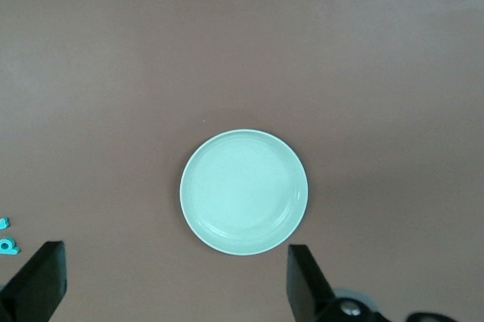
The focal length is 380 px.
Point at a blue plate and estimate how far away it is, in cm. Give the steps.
Location: (244, 188)
Endpoints: (180, 192), (307, 192)
Size in the image = 307 - 180 = 127 px
Actual size ~ 19.7 cm
Depth = focal length * actual size / size in the image = 380 * 19.7 / 127 = 58.9 cm
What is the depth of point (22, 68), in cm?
58.5
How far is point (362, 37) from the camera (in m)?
0.592
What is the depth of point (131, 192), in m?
0.602
